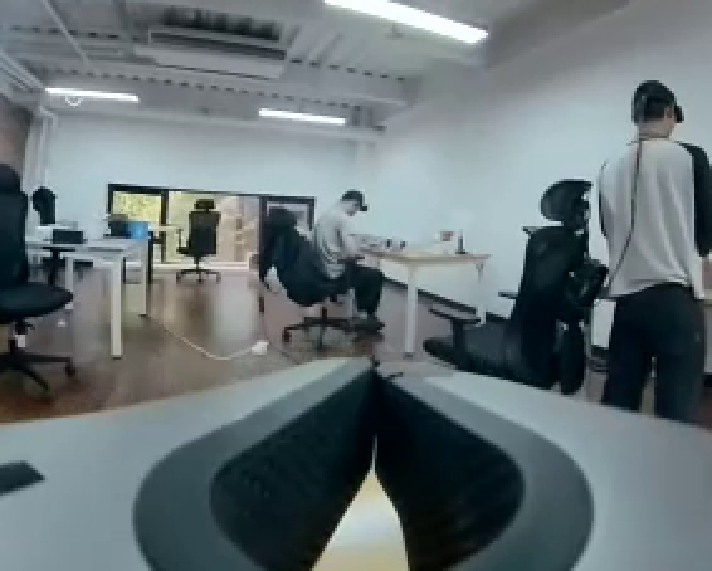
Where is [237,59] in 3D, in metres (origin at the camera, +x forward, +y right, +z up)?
(3.348, -1.271, 2.262)

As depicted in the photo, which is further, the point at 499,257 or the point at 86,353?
the point at 499,257

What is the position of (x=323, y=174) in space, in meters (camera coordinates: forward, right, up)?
(5.677, -0.519, 1.683)

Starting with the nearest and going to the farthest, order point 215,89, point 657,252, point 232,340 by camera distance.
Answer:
point 657,252 → point 232,340 → point 215,89

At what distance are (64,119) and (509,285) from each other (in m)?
6.136

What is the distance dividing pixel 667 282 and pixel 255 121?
5.356 metres

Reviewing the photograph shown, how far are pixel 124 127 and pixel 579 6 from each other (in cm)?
575.4

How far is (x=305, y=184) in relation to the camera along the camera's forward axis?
18.729ft

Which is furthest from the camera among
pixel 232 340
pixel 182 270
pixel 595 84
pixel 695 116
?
pixel 182 270

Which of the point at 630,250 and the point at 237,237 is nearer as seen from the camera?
the point at 630,250

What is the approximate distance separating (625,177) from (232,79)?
15.952 ft

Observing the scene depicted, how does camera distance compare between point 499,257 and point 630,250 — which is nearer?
point 630,250

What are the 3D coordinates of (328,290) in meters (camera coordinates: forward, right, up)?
(3.111, -0.222, -0.045)

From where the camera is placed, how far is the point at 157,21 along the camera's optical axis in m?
3.102

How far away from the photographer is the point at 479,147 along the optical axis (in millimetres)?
3727

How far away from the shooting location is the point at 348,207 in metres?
3.258

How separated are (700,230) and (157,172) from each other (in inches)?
232.64

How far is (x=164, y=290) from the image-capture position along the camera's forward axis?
15.501 feet

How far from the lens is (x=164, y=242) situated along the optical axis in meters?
5.568

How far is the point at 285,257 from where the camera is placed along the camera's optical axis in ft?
9.037

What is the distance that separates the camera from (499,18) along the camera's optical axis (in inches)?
114.34

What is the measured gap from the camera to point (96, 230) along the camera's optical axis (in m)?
2.473

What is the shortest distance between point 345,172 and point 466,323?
4578mm
